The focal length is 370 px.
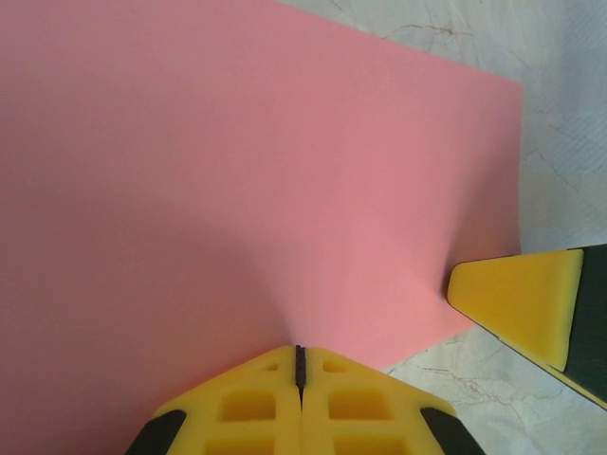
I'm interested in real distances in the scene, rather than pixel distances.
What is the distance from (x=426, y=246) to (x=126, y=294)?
0.095 m

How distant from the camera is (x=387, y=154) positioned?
0.110 m

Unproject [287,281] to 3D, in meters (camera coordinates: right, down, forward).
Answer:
(-0.003, 0.013, 0.092)

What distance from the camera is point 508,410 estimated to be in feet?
0.589

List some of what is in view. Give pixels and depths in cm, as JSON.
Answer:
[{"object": "sheet", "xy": [237, 180], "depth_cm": 8.2}]

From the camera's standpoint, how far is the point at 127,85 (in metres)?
0.067

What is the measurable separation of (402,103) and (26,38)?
92 millimetres

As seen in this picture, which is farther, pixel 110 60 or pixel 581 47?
pixel 581 47

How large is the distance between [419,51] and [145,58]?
0.275ft

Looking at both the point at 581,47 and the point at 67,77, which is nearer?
the point at 67,77

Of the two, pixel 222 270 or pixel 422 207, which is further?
pixel 422 207

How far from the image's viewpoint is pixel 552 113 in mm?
178

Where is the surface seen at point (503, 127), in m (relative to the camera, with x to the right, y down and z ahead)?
(0.083, -0.041, 0.150)

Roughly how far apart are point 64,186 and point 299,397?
0.055m

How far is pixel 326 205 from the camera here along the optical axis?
0.098m

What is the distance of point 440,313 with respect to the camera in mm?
135

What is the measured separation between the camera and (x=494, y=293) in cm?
11.8

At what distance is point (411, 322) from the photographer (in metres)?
0.125
